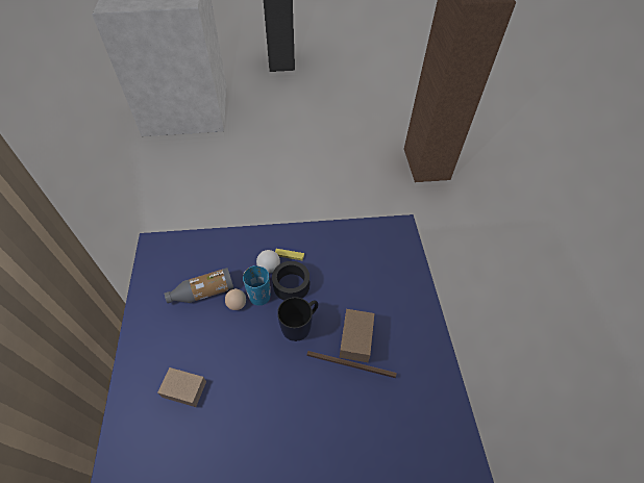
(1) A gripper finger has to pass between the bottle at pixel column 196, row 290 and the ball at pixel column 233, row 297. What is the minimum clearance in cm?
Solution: 1cm
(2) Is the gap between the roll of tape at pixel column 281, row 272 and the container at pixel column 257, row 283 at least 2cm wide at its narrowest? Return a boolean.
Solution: false
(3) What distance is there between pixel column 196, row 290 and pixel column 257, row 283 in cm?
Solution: 17cm
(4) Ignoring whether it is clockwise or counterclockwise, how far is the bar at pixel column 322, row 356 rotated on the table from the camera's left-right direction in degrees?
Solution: 14 deg
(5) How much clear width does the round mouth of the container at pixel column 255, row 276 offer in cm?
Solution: 6cm
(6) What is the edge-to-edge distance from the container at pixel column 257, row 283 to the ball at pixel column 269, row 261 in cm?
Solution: 3cm
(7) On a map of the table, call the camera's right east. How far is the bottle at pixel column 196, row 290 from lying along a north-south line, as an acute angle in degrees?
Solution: 67 deg
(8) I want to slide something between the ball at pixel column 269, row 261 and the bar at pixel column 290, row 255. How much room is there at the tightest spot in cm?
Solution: 2cm
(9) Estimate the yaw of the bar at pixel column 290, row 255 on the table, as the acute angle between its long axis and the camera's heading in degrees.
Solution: 80 deg
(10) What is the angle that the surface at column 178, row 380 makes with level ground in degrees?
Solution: 0 deg
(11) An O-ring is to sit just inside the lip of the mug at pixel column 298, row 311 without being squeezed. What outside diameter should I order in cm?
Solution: 8cm
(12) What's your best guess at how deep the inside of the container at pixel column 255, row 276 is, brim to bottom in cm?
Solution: 10cm
